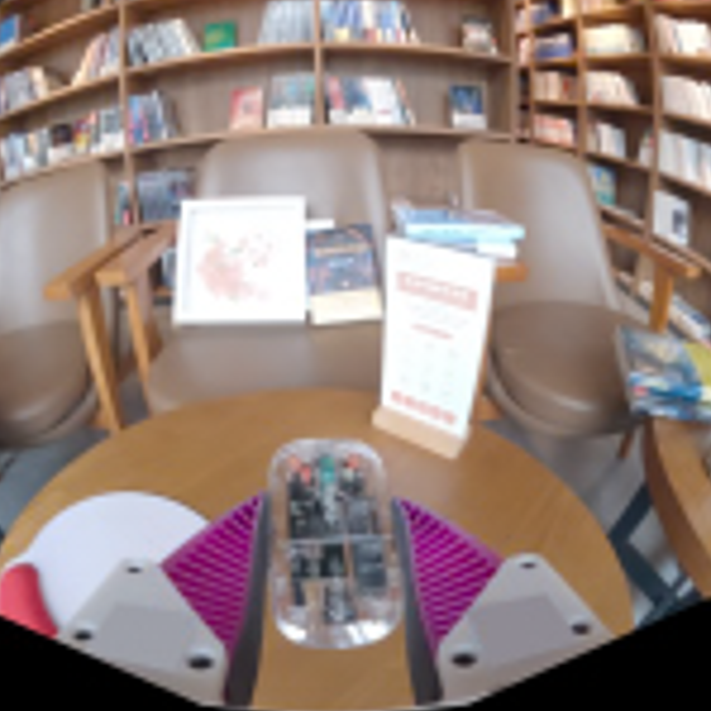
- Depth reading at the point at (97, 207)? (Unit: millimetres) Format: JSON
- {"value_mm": 886}
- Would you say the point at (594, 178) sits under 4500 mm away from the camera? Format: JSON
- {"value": true}
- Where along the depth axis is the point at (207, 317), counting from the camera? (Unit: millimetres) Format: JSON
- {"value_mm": 892}
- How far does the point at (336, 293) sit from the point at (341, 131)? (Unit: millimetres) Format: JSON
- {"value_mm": 429}
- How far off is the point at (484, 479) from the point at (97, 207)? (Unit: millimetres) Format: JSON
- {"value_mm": 1065}
